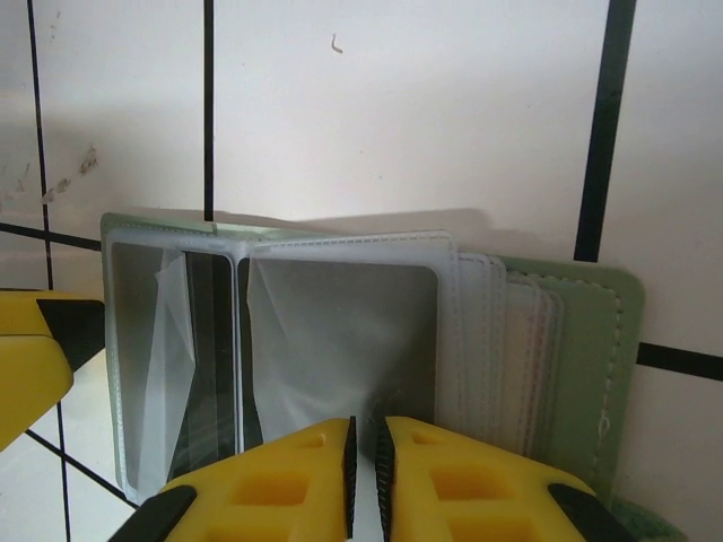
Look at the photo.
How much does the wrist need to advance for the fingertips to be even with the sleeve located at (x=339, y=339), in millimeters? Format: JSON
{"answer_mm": 18}
